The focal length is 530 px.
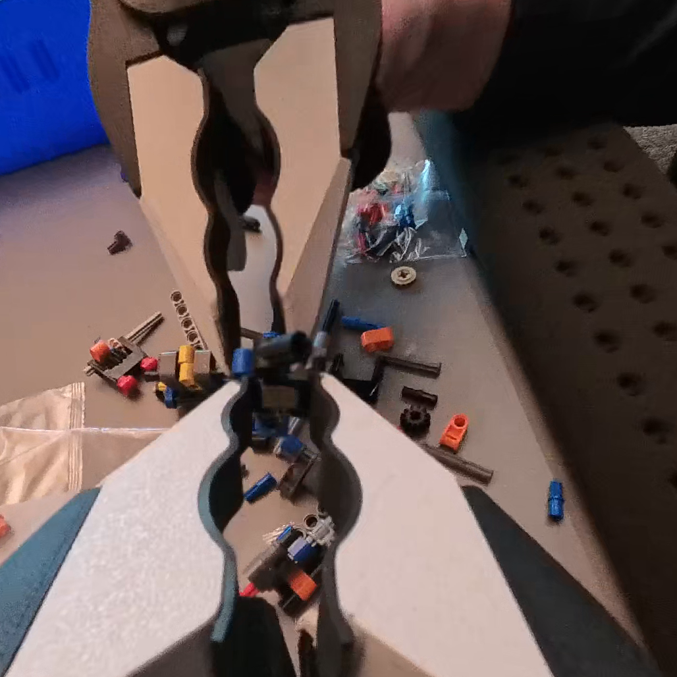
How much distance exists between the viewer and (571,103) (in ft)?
1.040

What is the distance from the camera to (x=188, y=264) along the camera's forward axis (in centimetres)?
16.8

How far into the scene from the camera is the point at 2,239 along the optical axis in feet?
1.213

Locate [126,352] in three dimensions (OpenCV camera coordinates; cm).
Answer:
(-11.6, 1.1, 27.7)

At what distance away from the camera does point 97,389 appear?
0.896ft

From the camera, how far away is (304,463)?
222 millimetres

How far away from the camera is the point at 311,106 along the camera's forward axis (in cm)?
17.2

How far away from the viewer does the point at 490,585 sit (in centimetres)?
7.3

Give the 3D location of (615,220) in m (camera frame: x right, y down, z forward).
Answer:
(0.125, -0.049, 0.279)

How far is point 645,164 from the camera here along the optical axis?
30.4cm

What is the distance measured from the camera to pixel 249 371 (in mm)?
137

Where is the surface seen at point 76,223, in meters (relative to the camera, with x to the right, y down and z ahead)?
(-0.186, -0.074, 0.371)
